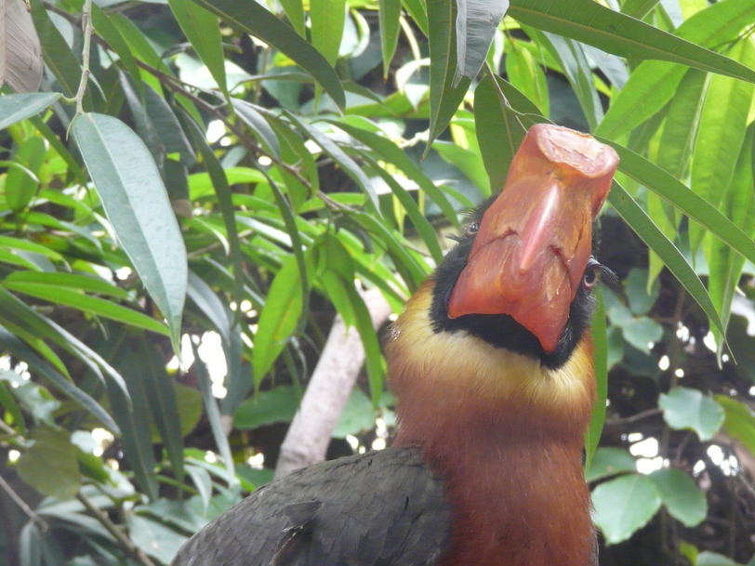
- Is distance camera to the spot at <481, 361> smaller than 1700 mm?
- Yep
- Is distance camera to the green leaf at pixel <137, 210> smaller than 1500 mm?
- Yep
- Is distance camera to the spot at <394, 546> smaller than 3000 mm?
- Yep
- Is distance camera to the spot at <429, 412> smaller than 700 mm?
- Nope
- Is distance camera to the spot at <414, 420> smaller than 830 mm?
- Nope
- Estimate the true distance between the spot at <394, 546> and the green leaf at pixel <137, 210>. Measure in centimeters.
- Somewhere around 40.5 cm.
